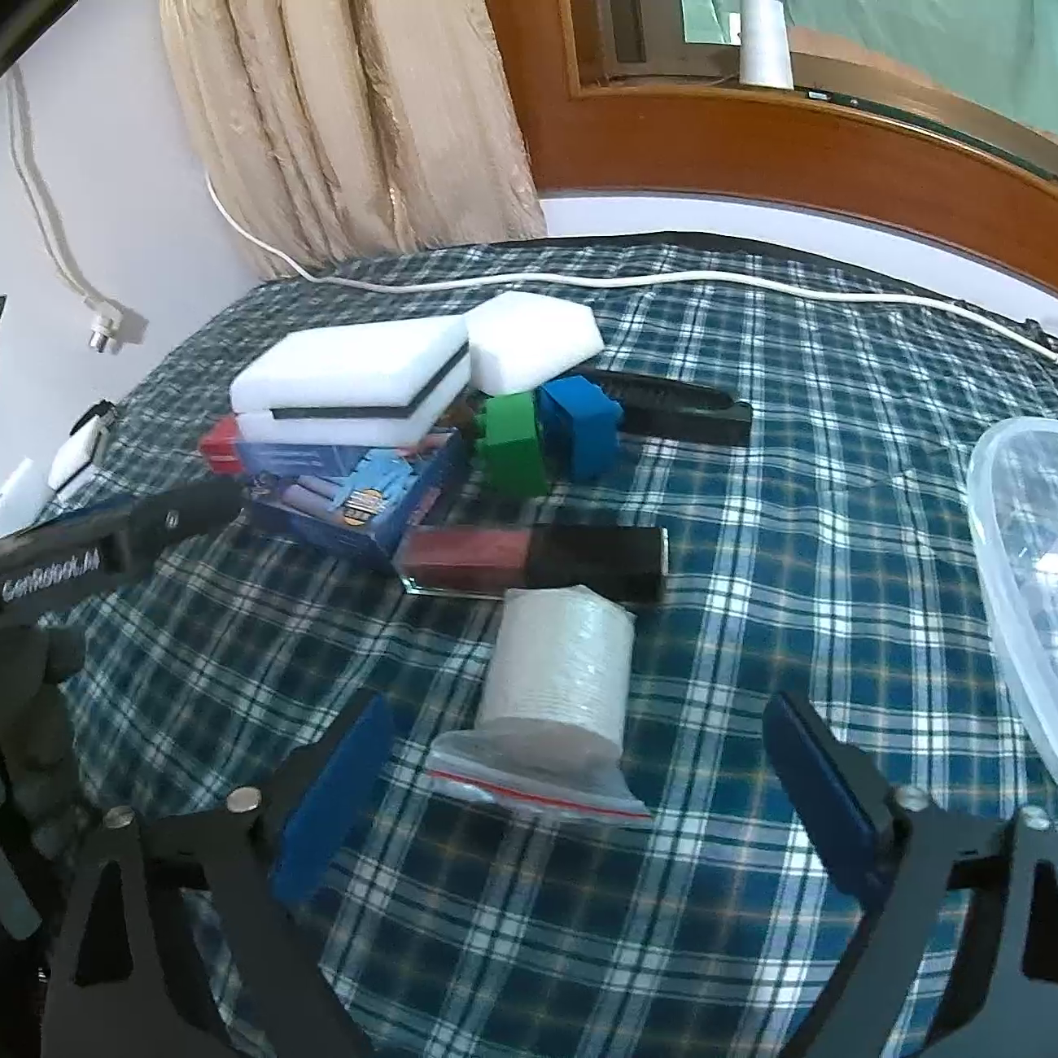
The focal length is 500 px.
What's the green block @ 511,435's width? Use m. 0.024 meters
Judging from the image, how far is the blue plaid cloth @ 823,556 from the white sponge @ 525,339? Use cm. 16.1 centimeters
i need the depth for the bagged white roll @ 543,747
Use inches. 4.3 inches
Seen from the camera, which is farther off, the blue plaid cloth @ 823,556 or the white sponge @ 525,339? The white sponge
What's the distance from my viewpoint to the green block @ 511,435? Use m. 0.179 meters
